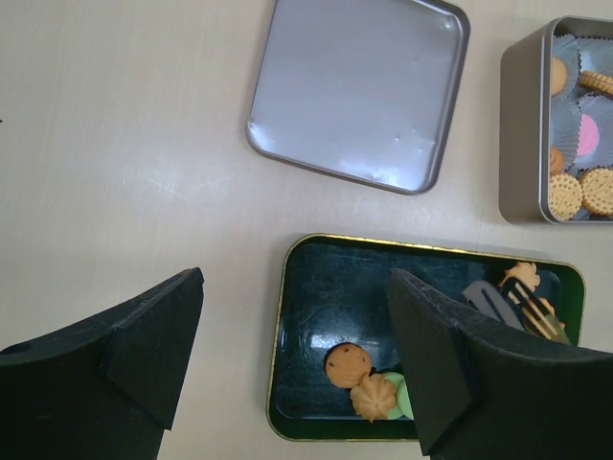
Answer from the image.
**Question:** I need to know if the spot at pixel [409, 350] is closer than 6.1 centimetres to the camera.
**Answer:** no

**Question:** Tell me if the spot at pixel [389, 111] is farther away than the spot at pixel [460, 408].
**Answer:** yes

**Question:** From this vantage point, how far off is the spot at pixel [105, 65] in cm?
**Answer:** 30.1 centimetres

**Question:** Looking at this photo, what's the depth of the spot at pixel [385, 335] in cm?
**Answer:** 35.6 centimetres

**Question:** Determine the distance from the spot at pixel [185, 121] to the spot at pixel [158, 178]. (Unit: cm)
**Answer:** 5.4 centimetres

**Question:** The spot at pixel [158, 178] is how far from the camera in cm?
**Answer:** 31.2 centimetres

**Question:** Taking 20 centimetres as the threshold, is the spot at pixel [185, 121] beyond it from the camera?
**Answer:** yes

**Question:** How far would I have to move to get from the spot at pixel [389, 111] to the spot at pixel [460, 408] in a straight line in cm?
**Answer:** 31.5 centimetres

